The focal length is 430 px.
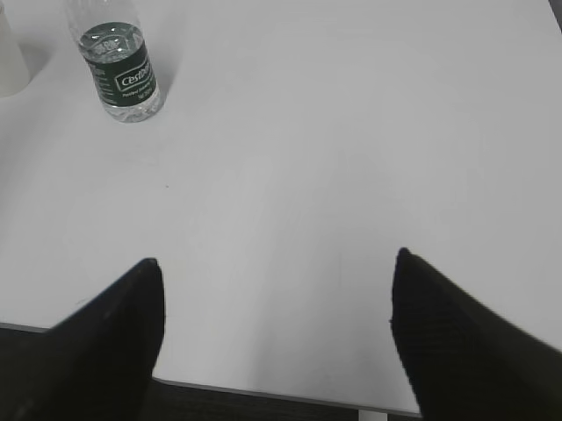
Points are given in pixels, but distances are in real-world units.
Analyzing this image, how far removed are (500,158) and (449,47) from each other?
170mm

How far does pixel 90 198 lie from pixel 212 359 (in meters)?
0.19

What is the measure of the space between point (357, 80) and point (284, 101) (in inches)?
3.49

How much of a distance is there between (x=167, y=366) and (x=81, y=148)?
235 millimetres

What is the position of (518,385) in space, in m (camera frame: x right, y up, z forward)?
(0.035, -0.028, 0.064)

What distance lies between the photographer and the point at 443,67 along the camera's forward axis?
0.50m

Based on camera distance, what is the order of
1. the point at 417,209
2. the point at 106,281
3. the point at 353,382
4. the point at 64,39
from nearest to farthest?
1. the point at 353,382
2. the point at 106,281
3. the point at 417,209
4. the point at 64,39

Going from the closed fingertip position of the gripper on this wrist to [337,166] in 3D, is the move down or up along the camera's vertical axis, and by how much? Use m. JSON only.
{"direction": "up", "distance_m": 0.053}

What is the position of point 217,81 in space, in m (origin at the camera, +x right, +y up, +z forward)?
(-0.074, 0.127, 0.484)

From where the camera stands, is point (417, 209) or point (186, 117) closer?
point (417, 209)

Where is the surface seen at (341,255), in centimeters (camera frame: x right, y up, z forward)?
(4.9, -5.1, 36.0)

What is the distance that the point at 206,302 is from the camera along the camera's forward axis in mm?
338

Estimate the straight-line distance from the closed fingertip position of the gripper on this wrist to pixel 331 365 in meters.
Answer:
0.22

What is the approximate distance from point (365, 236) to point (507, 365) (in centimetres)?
30.3

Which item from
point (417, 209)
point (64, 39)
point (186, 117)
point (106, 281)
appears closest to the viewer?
point (106, 281)

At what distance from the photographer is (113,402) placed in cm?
8.8

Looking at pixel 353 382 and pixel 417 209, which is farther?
pixel 417 209

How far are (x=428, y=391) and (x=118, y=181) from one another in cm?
36.3

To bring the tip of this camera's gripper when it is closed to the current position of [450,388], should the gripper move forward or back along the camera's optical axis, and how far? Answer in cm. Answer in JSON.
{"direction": "back", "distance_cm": 3.4}

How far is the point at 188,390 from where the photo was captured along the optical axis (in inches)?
11.95

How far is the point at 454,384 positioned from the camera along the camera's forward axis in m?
0.09

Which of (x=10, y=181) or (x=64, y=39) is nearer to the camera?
(x=10, y=181)

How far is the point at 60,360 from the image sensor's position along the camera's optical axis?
7.2 centimetres

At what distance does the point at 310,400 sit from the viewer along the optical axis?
300 mm

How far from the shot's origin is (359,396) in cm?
30.0

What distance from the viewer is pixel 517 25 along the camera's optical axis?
0.54 meters

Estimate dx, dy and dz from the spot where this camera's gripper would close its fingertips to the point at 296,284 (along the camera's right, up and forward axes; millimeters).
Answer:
(12, -47, 225)
